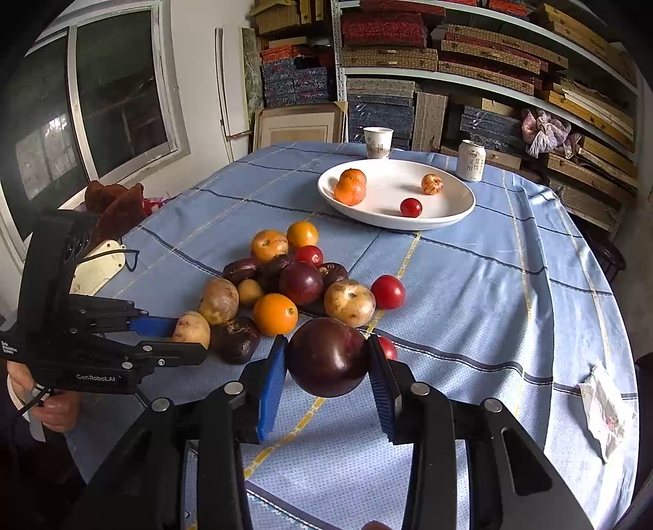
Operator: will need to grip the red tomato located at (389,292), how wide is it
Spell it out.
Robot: Twenty-eight millimetres
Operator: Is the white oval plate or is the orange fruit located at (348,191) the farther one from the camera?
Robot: The white oval plate
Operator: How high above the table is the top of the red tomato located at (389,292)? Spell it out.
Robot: Twenty-six millimetres
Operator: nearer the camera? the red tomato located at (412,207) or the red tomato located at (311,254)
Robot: The red tomato located at (311,254)
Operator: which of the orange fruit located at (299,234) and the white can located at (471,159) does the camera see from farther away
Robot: The white can
